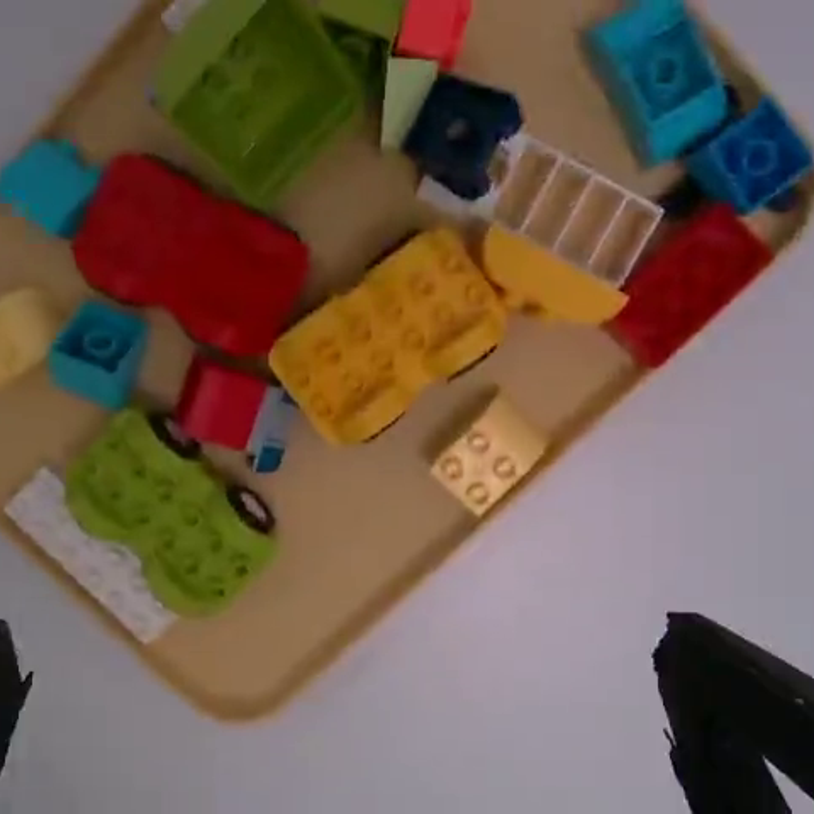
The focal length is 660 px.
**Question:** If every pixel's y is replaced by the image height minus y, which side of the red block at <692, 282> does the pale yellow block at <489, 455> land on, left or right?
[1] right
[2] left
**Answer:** 2

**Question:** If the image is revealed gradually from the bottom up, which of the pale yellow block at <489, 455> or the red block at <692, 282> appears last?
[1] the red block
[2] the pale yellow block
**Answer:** 1

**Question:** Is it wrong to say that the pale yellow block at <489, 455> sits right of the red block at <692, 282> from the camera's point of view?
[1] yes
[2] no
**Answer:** 1

